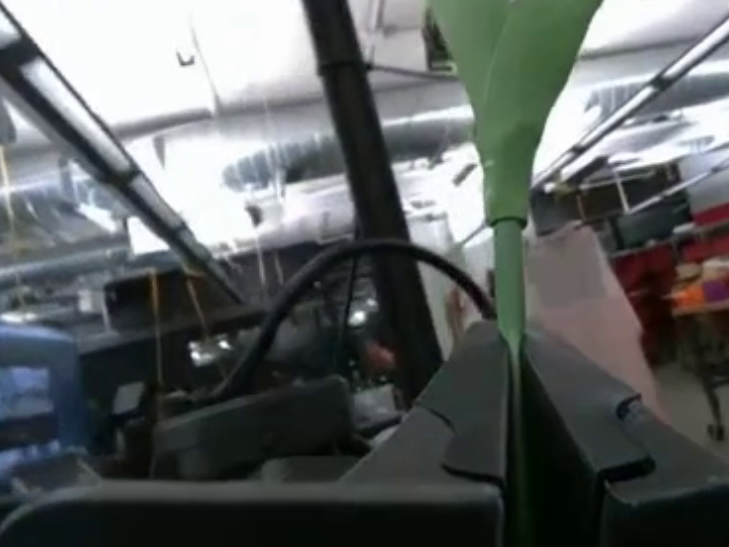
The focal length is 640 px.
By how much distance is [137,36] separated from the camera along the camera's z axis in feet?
10.611

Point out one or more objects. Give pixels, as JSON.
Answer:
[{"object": "green tulip stem", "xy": [508, 282]}]

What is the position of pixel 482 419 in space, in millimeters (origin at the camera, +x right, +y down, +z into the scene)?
(13, 16, 70)

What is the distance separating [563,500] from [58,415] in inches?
65.12

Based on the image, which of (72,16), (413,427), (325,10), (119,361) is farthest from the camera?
(119,361)

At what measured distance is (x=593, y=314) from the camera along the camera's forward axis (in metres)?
3.997

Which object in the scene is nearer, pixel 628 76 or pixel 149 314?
pixel 628 76

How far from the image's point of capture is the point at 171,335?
508.0 cm

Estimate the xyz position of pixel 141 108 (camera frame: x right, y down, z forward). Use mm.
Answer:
(-1247, -945, 3817)

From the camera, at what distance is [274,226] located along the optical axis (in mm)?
5156

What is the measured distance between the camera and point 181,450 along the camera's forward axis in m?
0.211

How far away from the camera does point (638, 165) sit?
5.459 m

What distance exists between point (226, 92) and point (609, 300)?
2.674 meters

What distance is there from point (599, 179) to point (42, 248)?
4463mm

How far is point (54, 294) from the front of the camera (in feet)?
16.604

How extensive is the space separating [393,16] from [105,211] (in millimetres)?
2487

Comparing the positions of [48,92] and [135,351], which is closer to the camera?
[48,92]

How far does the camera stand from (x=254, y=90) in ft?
13.110
